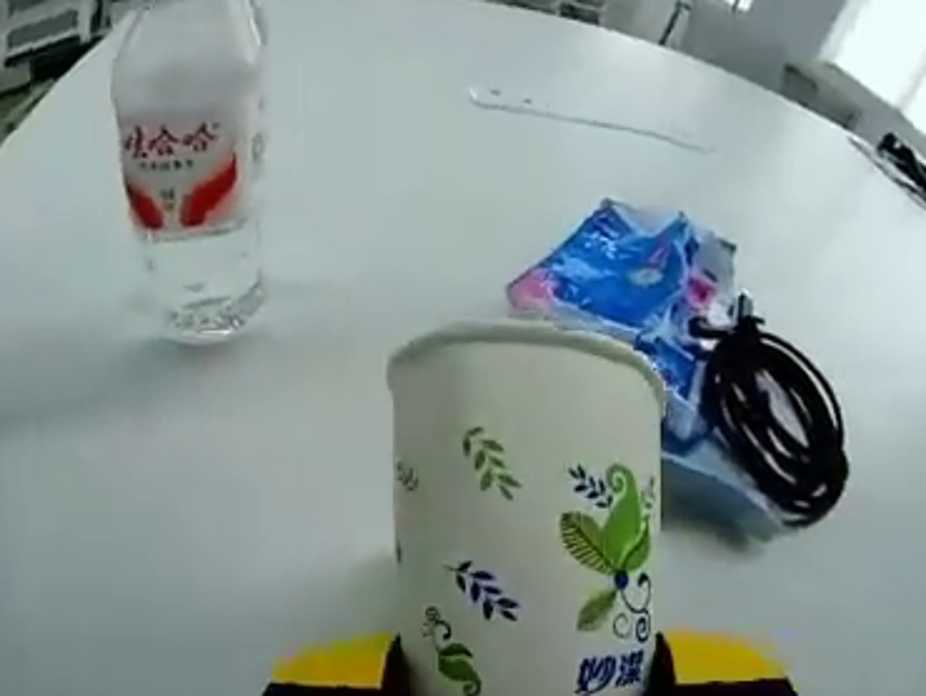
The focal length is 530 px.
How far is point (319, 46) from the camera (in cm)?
44.6
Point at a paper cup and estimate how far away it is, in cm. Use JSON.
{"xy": [526, 421], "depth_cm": 9.3}
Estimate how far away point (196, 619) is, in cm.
14.1
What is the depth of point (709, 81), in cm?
87.8
